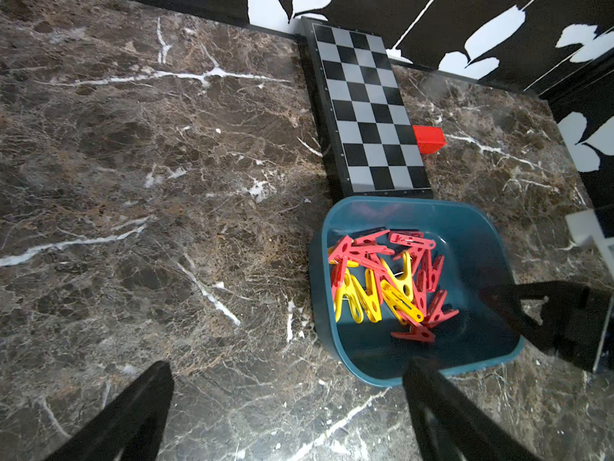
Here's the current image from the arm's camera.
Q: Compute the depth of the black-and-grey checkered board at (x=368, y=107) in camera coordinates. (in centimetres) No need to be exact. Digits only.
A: 37
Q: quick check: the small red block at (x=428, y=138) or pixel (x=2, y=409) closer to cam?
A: pixel (x=2, y=409)
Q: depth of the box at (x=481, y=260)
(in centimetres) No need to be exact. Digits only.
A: 35
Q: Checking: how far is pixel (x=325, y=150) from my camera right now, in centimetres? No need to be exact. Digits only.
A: 36
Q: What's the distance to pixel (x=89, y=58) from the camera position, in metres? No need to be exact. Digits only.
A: 0.27
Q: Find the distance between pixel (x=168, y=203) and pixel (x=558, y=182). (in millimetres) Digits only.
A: 719
